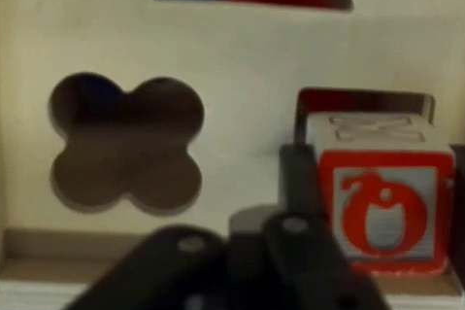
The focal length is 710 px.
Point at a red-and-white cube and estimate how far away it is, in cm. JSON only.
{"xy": [386, 218], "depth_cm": 15.7}
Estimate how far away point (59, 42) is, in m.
0.171
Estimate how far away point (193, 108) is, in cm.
19.0
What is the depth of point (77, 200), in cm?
18.9
